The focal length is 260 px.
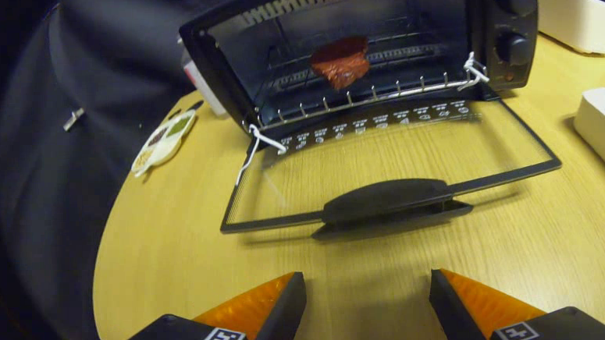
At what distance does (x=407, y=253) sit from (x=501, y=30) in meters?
0.24

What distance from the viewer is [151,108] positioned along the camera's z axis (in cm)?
71.0

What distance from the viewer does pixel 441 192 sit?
133 millimetres

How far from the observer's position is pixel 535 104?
194mm

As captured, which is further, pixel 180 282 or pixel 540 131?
pixel 180 282

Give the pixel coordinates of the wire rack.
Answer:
(365,93)

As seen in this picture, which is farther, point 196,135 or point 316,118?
point 196,135

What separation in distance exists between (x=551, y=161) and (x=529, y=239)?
0.07m

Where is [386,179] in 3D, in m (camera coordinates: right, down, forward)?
(0.072, 0.010, 0.210)

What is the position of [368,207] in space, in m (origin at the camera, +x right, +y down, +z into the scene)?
(0.039, 0.026, 0.149)

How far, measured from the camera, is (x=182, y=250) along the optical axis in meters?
0.26

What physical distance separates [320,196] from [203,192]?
0.17m

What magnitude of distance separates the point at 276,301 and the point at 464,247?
130mm

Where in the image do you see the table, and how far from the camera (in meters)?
(365, 320), 0.140 meters

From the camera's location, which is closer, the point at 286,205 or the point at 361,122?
the point at 286,205

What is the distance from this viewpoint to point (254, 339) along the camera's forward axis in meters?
0.08

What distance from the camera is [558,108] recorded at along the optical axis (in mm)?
176

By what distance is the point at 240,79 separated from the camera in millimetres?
245

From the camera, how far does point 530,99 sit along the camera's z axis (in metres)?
0.20
